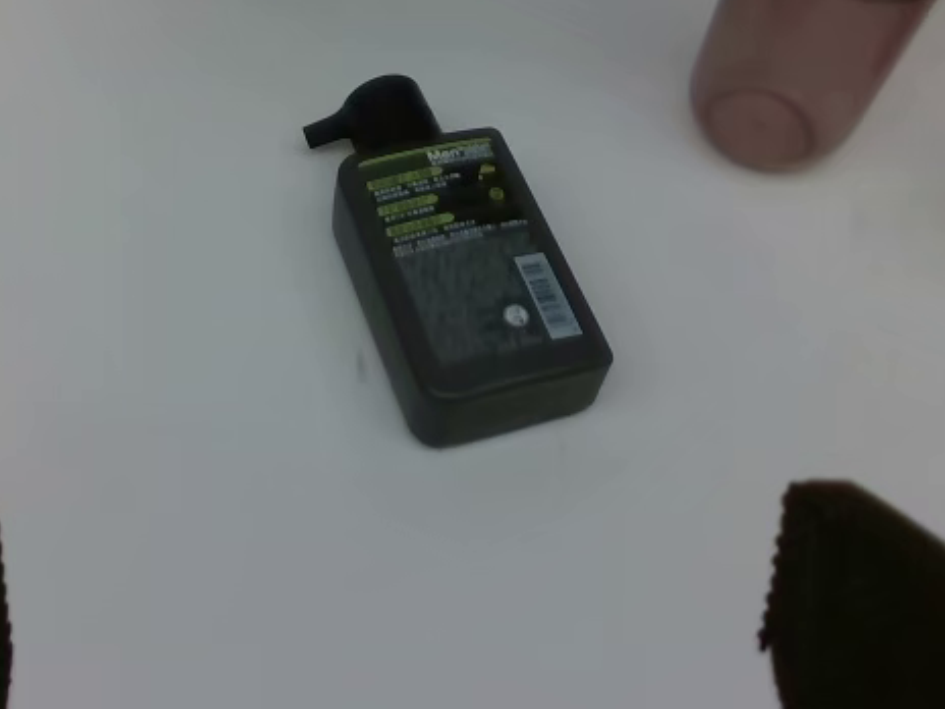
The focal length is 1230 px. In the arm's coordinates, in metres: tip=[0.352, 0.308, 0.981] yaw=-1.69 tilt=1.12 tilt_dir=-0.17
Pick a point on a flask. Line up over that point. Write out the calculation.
Flask: pixel (465, 280)
Going straight down, the gripper lands: below the picture
Error right in the picture ≈ 0.054 m
Error up in the picture ≈ 0.187 m
Picture right, in the arm's axes = (cos(yaw), sin(yaw)) = (cos(-1.69), sin(-1.69)) = (-0.119, -0.993)
Picture up, in the arm's axes = (-sin(yaw), cos(yaw)) = (0.993, -0.119)
Move = error right * picture right + error up * picture up = 0.054 * (-0.119, -0.993) + 0.187 * (0.993, -0.119) = (0.179, -0.076) m
Goal = tip + move = (0.352, 0.308) + (0.179, -0.076) = (0.531, 0.232) m
Length of the move = sqrt(0.179^2 + (-0.076)^2) = 0.194 m
Lined up to begin with (within 0.02 m)? 0.194 >= 0.02, so no
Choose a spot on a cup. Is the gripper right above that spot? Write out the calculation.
Cup: pixel (817, 15)
Going straight down, the gripper lands: below the picture
Error right in the picture ≈ 0.166 m
Error up in the picture ≈ 0.262 m
Picture right, in the arm's axes = (cos(yaw), sin(yaw)) = (cos(-1.69), sin(-1.69)) = (-0.119, -0.993)
Picture up, in the arm's axes = (-sin(yaw), cos(yaw)) = (0.993, -0.119)
Move = error right * picture right + error up * picture up = 0.166 * (-0.119, -0.993) + 0.262 * (0.993, -0.119) = (0.240, -0.196) m
Goal = tip + move = (0.352, 0.308) + (0.240, -0.196) = (0.592, 0.112) m
Length of the move = sqrt(0.240^2 + (-0.196)^2) = 0.310 m
Lined up (within 0.02 m)? 0.310 >= 0.02, so no
